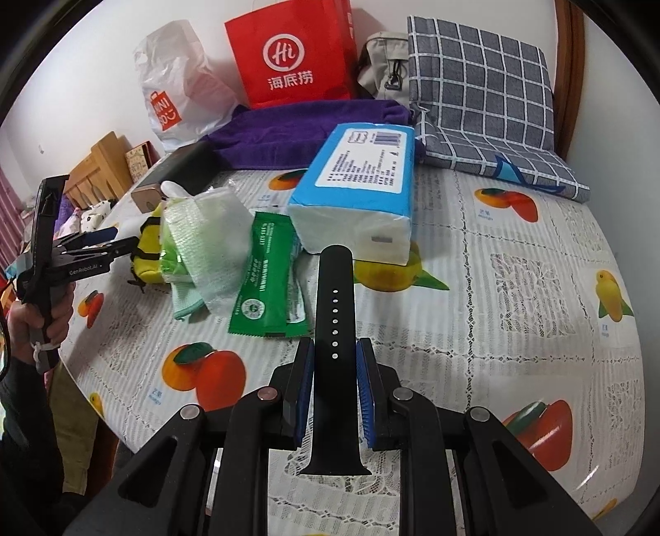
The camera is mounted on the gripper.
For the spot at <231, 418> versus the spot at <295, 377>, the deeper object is the spot at <295, 377>.
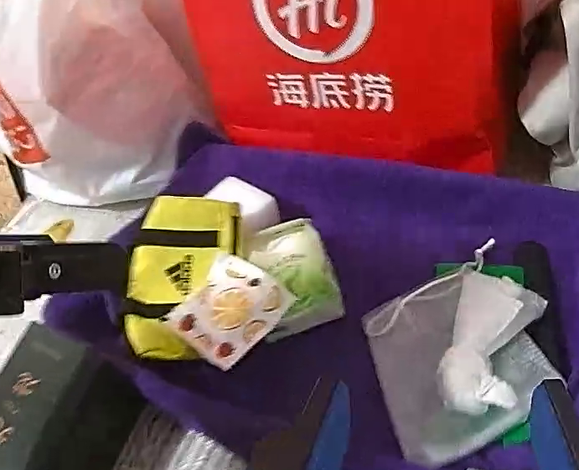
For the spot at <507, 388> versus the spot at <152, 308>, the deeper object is the spot at <152, 308>.
